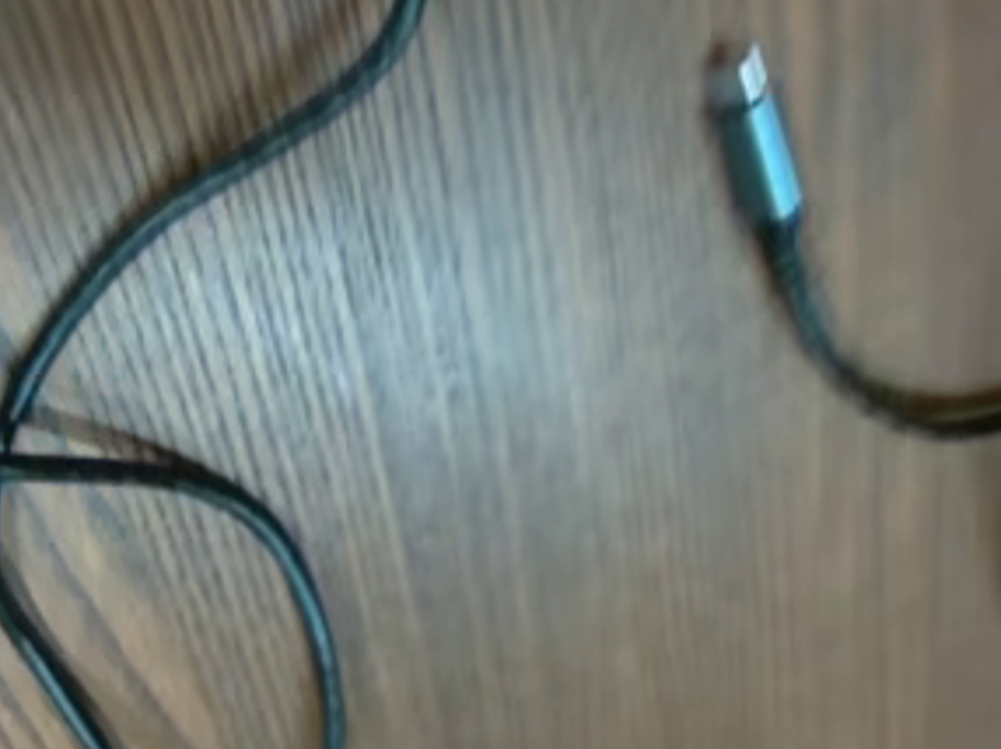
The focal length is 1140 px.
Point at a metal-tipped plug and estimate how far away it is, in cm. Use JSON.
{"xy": [740, 92], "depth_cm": 19.6}
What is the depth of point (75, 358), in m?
0.20
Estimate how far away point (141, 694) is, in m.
0.23
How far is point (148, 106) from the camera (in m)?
0.18
